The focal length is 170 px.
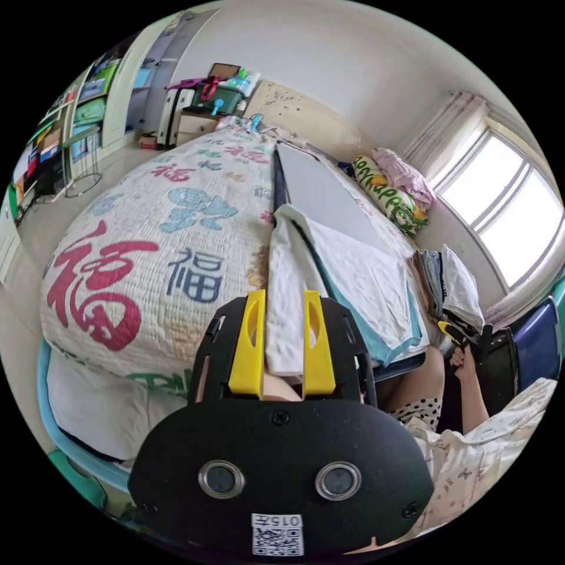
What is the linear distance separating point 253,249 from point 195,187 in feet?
1.896

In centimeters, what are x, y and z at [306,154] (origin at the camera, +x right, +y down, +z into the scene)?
(48.9, -285.9, 284.9)

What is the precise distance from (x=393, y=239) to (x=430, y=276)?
2.777ft

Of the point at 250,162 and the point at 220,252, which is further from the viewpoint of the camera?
the point at 250,162

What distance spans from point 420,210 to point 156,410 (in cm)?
531.6

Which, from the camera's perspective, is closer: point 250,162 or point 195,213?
point 195,213

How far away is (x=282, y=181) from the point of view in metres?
1.270

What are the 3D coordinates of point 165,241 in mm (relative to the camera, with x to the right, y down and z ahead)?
(-457, -183, 536)

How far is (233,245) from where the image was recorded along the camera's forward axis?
0.692 m

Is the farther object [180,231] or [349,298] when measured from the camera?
[349,298]

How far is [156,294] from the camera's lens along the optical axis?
1.424 ft

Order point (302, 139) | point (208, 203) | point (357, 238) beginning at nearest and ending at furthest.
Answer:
point (208, 203), point (357, 238), point (302, 139)

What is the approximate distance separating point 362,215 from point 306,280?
59.75 inches

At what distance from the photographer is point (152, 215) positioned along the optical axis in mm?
546

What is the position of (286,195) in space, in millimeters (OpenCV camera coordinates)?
(26, -687, 1120)

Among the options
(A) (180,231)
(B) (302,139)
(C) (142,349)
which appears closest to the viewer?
(C) (142,349)

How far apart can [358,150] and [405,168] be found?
209.1 cm

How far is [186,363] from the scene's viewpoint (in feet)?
1.608

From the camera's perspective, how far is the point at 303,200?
117.1cm

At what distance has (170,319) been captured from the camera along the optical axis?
44.1cm

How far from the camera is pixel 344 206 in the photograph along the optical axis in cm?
155.4

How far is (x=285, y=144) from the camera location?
2776 millimetres

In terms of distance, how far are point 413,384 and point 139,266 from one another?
173.8cm
